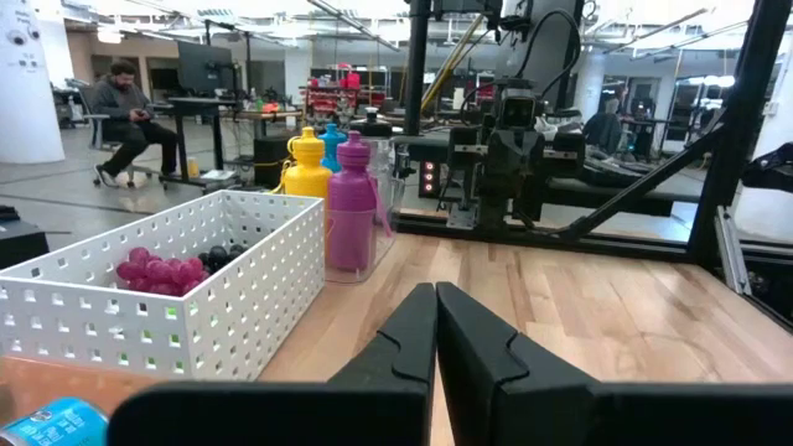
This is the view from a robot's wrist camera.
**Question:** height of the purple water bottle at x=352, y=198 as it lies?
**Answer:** 17.3 cm

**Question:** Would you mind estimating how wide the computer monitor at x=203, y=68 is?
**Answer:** 52.2 cm

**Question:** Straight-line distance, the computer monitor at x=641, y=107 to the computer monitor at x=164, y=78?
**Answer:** 560.5 cm

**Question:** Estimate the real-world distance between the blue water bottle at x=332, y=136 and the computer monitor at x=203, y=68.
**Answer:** 428.3 cm

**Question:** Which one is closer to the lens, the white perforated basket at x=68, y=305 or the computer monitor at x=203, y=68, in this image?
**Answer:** The white perforated basket

